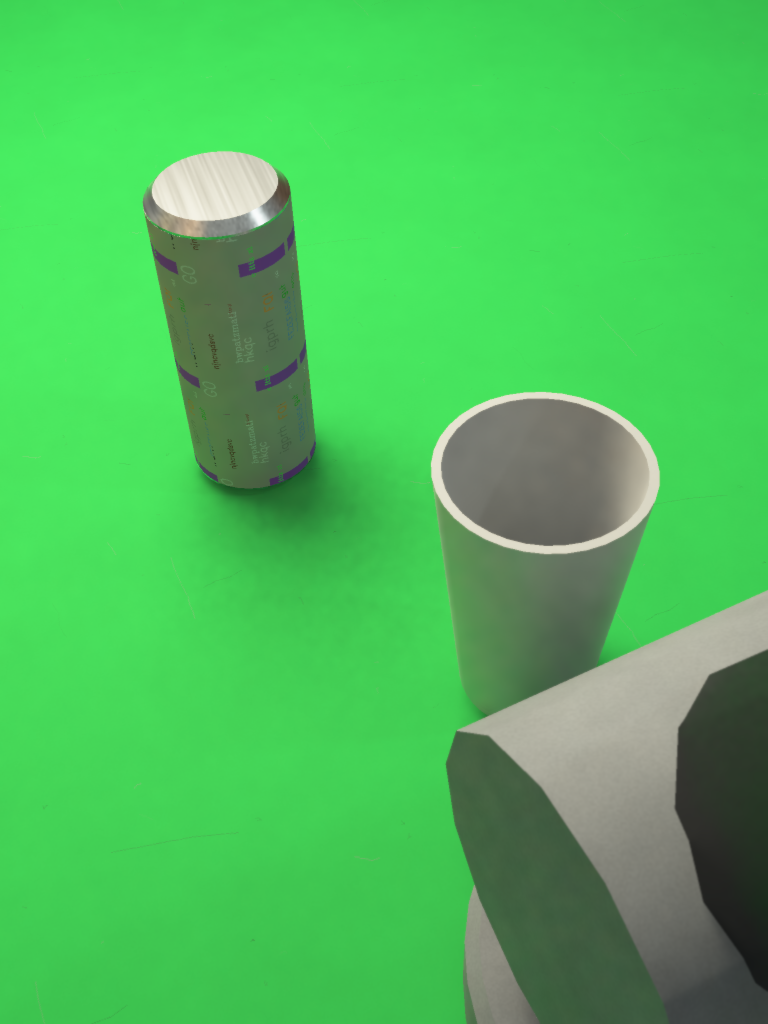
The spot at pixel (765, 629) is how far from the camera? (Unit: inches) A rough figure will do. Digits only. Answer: 11
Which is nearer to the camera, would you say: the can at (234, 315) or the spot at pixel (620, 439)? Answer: spot at pixel (620, 439)
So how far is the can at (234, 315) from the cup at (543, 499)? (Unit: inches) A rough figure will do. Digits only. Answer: 5
